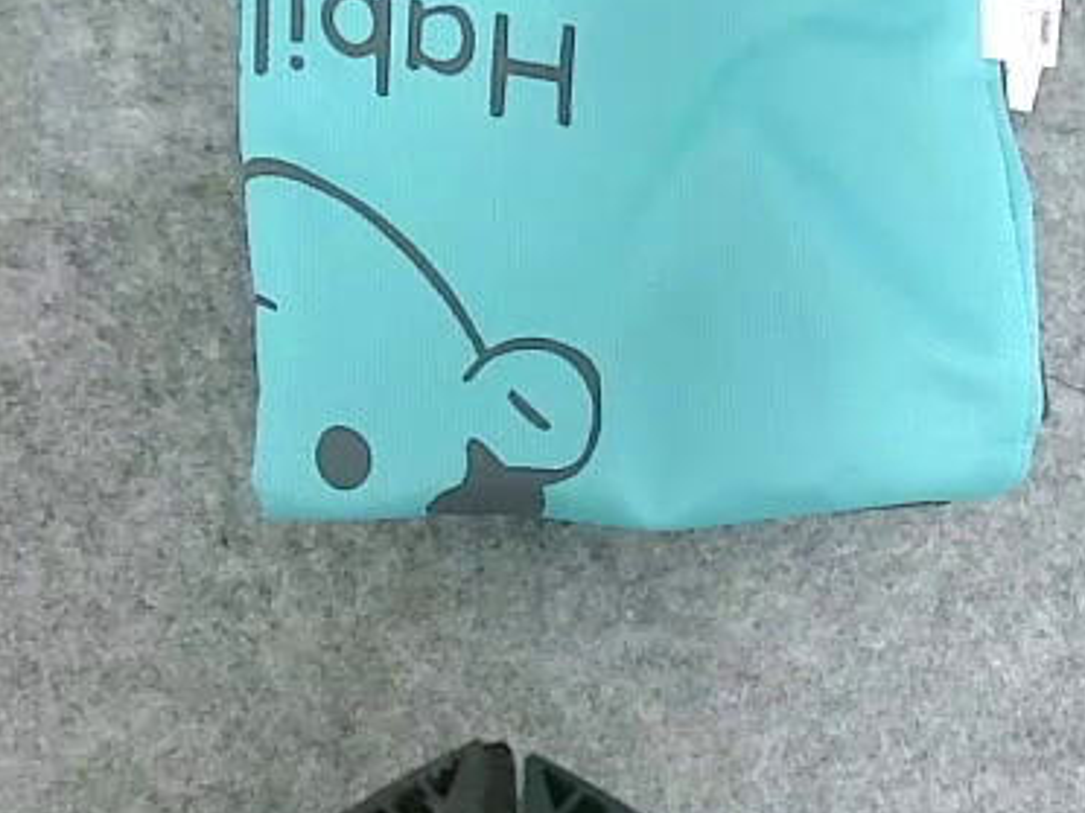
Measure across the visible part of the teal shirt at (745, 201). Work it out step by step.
Actual size: about 14.2 cm
Opposite edges: (243, 201), (1031, 201)
Apparent size = 1031 - 243 = 788 px
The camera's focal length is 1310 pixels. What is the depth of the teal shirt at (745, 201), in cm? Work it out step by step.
Distance from the camera = focal length * actual size / apparent size = 1310 * 14.2 / 788 = 23.6 cm
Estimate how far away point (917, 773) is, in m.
0.294
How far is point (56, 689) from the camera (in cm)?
25.7
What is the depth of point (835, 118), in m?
0.245
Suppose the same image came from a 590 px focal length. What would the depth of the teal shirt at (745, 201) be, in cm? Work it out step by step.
Distance from the camera = focal length * actual size / apparent size = 590 * 14.2 / 788 = 10.6 cm
